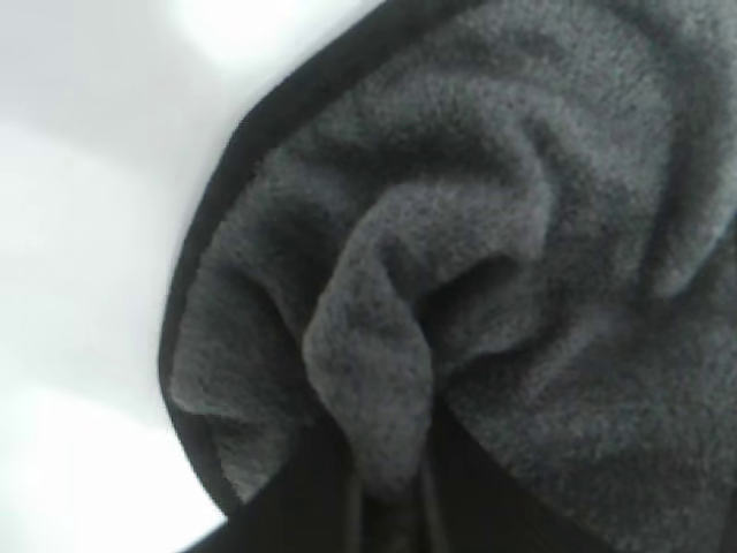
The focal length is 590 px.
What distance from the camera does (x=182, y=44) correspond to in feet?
0.383

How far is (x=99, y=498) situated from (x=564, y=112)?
13.4 cm

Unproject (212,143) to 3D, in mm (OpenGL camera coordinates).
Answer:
(-33, 25, -122)

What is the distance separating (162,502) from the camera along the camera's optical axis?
138 millimetres

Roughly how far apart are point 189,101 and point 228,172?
0.61 inches

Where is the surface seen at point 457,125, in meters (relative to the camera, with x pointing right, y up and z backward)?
(0.017, 0.028, -0.119)

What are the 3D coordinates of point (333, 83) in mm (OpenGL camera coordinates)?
(-8, 37, -122)

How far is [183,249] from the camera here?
0.416 ft

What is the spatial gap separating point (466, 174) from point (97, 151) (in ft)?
0.246

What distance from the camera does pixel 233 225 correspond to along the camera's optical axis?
12.6 centimetres

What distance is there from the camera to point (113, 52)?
0.381 ft

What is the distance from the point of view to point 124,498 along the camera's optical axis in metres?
0.137

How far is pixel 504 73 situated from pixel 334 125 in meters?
0.036

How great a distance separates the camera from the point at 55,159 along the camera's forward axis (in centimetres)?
12.0

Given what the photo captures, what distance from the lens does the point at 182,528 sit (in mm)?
139

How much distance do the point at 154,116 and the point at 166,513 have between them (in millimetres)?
89

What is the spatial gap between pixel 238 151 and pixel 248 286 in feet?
0.094

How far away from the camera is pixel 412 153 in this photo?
121mm
